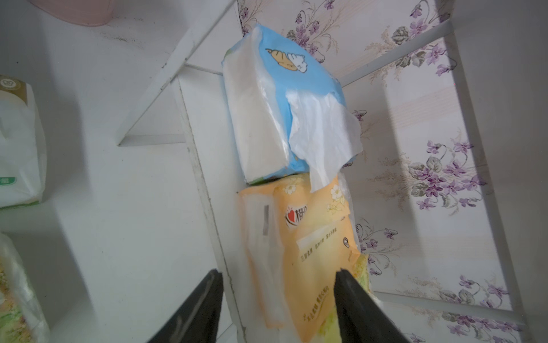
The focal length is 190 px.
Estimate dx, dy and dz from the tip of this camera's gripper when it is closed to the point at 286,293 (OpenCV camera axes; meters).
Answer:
(0.007, 0.026, 0.034)

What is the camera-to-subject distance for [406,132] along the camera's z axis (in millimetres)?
350

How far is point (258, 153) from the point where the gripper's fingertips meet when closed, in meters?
0.08

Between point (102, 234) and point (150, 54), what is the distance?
23.5 centimetres

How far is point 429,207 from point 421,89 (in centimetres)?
19.5

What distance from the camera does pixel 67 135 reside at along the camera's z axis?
7.85 inches

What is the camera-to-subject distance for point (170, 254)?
25.3cm

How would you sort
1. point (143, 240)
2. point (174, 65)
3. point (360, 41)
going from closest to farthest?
point (174, 65) < point (143, 240) < point (360, 41)

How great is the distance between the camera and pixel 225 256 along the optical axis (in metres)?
0.13

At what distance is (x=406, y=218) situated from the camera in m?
0.38

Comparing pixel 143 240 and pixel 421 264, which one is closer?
pixel 143 240

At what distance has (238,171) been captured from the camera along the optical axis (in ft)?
0.51

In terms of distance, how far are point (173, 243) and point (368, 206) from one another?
37.1 centimetres

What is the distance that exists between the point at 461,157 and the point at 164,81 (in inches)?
16.60

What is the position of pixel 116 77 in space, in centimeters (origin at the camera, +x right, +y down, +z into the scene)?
(-20.3, -11.0, 24.3)

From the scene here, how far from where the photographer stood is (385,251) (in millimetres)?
411

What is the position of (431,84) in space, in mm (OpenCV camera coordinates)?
(257, -133, 318)

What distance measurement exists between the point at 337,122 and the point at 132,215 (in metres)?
0.25

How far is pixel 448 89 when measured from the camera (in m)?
0.31

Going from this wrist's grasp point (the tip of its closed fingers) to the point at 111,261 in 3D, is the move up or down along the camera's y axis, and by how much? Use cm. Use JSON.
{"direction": "down", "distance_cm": 4.1}

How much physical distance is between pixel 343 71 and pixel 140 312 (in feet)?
1.57

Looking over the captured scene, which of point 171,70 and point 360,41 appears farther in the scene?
point 360,41

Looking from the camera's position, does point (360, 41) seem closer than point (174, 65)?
No

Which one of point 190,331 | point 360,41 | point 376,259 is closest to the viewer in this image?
point 190,331

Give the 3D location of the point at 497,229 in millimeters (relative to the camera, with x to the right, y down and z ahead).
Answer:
(352, 88, 305)

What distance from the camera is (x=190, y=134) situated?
0.438 ft

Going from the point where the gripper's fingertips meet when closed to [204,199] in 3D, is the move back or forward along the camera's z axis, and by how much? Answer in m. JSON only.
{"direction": "forward", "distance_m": 0.040}
